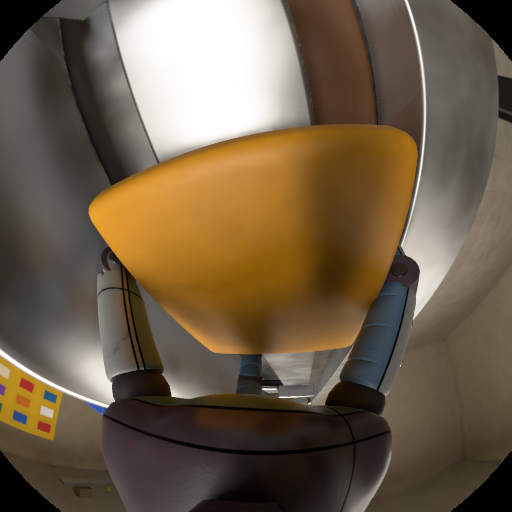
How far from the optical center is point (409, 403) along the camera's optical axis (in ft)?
7.388

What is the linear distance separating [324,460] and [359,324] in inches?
2.61

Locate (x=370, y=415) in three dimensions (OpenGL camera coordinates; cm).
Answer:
(2.8, -3.9, -3.0)

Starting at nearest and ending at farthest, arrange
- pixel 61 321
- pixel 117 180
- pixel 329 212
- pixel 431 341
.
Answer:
pixel 329 212 < pixel 61 321 < pixel 117 180 < pixel 431 341

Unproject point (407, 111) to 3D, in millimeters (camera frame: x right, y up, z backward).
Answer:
(61, 58, -45)

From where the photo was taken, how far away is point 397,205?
34mm

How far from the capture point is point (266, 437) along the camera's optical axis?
19mm

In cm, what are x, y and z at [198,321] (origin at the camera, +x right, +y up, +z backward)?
(-2.5, -2.8, -7.8)

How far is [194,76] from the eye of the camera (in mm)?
33

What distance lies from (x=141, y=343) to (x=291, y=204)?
0.056m

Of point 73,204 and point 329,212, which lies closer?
point 329,212

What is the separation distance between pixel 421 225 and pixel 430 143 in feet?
0.134

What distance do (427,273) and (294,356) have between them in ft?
0.454

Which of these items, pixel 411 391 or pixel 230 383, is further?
pixel 411 391

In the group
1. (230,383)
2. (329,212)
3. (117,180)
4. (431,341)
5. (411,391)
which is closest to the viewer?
(329,212)

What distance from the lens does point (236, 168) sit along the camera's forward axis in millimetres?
33

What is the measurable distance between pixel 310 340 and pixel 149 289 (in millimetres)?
75

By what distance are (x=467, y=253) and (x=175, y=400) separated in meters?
2.392

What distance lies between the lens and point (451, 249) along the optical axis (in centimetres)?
7.6

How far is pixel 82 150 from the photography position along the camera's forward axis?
7.4 cm

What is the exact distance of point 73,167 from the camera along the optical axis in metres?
0.070

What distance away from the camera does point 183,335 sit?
17.3 cm
